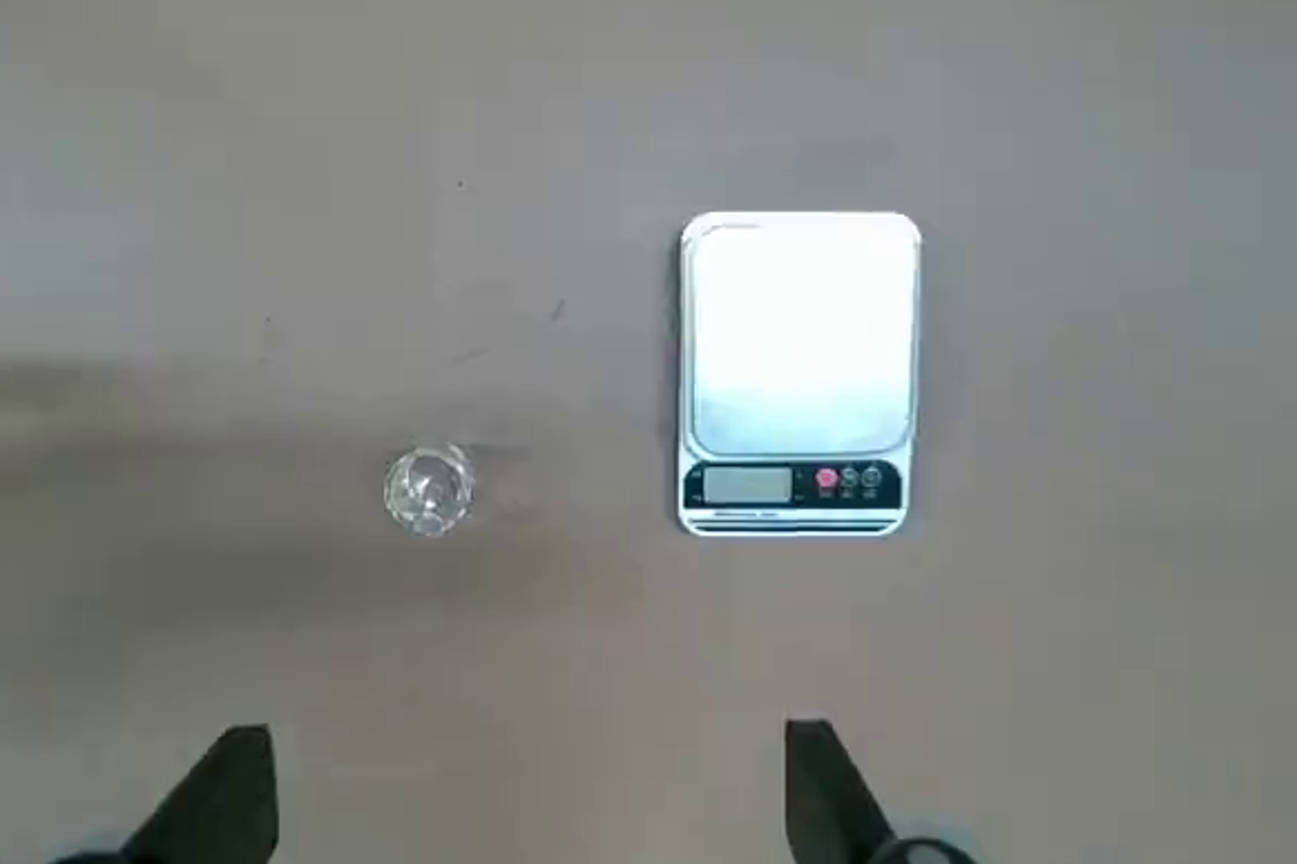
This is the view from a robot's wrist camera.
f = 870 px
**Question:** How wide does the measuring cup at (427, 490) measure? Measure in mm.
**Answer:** ~57 mm

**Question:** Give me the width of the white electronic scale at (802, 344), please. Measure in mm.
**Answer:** ~146 mm

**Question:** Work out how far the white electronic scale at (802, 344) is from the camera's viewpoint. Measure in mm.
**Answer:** ~525 mm

